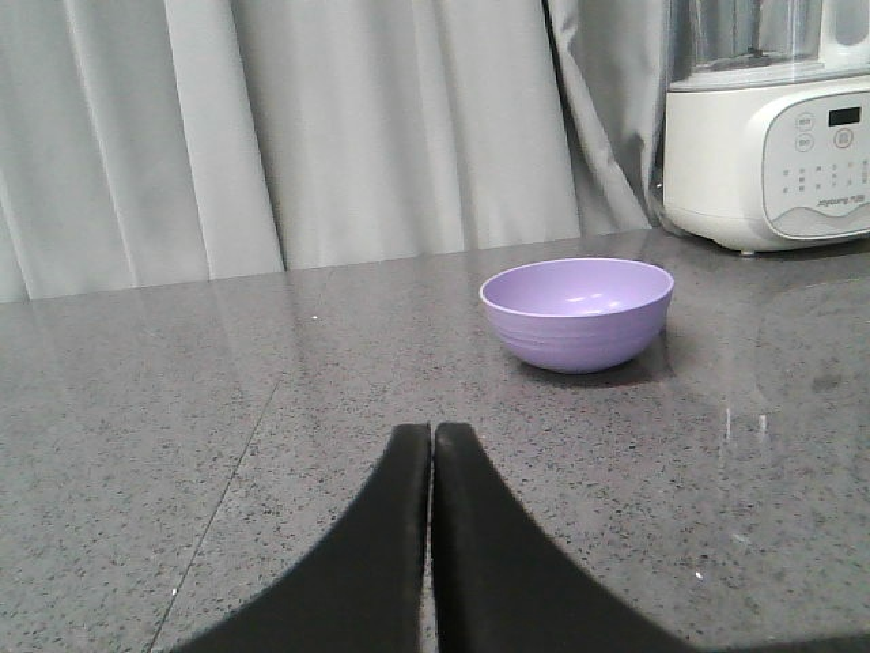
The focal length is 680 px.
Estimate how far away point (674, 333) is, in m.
0.531
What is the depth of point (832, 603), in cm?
26.3
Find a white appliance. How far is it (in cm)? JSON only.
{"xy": [768, 89], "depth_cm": 63.6}
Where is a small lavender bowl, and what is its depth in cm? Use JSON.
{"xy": [568, 333], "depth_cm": 43.1}
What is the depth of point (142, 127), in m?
0.820
